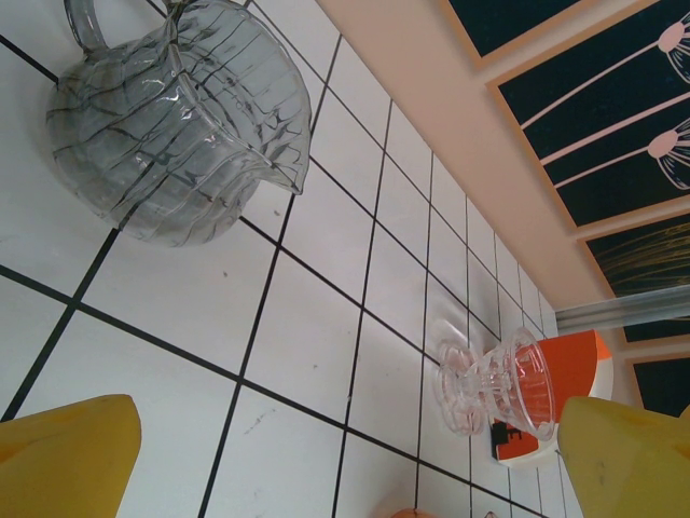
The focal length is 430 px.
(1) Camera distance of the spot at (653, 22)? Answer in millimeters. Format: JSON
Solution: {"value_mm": 429}
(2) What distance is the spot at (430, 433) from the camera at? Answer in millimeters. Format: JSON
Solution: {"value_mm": 396}
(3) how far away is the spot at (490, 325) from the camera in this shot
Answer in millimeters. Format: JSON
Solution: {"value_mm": 580}
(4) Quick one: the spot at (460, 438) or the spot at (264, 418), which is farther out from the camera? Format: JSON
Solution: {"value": "spot at (460, 438)"}
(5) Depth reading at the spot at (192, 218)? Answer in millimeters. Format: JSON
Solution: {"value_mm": 213}
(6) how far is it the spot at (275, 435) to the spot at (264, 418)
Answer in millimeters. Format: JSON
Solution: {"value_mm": 13}
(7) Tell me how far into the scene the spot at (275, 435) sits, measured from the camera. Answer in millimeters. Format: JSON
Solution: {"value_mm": 261}
